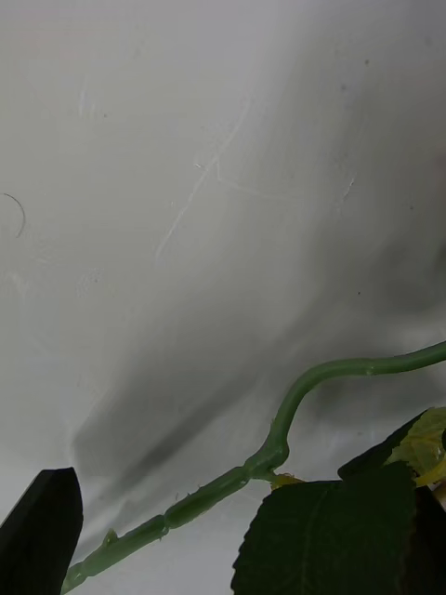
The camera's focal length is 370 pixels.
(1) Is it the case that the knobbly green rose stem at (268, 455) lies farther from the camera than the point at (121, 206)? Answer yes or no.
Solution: Yes
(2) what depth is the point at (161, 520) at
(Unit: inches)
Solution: That's 4.8in.
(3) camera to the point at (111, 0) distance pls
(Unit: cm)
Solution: Around 7.4cm.
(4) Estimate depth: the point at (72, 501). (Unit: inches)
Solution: Maybe 3.7in.
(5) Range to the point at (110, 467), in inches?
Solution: Estimated at 4.5in.
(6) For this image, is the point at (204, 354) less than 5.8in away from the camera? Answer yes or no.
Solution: Yes
